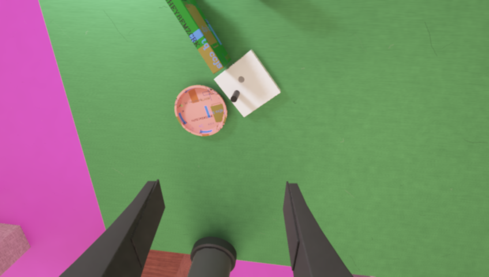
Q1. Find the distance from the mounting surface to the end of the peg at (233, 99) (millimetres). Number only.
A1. 27

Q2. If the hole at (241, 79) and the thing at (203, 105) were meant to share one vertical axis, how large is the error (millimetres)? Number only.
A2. 76

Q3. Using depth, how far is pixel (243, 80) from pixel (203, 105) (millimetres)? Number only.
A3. 70

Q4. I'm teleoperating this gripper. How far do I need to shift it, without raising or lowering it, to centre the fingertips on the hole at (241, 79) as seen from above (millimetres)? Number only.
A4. 23

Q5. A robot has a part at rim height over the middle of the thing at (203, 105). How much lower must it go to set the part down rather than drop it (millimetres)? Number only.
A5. 9

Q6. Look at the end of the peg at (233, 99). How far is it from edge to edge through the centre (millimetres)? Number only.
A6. 9

